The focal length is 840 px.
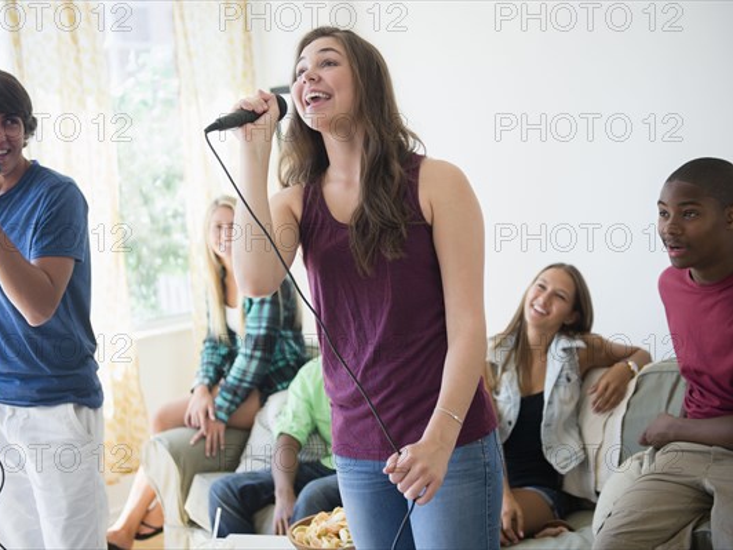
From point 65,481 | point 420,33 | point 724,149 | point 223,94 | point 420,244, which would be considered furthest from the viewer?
point 223,94

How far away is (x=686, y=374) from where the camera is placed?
86.2 inches

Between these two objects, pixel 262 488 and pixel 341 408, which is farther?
pixel 262 488

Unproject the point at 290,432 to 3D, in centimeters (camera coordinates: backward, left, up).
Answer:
(-281, 26, -53)

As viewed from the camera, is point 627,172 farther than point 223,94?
No

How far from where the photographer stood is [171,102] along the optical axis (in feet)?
13.3

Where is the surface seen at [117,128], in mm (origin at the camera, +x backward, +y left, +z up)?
(-3761, 1121, 658)

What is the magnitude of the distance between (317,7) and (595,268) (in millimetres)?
1857

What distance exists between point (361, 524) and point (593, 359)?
1445mm

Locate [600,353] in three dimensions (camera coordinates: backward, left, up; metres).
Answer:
(-2.68, -0.74, -0.25)

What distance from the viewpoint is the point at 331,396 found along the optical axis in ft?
4.85

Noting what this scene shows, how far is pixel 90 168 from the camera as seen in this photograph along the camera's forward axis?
11.6ft

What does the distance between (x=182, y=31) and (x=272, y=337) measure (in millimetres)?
1716

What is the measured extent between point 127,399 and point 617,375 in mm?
2149

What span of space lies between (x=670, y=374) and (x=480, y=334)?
138 centimetres

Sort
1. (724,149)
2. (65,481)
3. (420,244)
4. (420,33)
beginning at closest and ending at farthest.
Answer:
(420,244) → (65,481) → (724,149) → (420,33)

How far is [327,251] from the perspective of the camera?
1.40 meters

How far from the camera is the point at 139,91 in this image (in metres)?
3.95

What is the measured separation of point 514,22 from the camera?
3104 millimetres

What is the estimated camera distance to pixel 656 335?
286cm

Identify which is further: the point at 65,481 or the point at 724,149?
the point at 724,149

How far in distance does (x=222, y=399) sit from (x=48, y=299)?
135 centimetres

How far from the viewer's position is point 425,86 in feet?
11.3
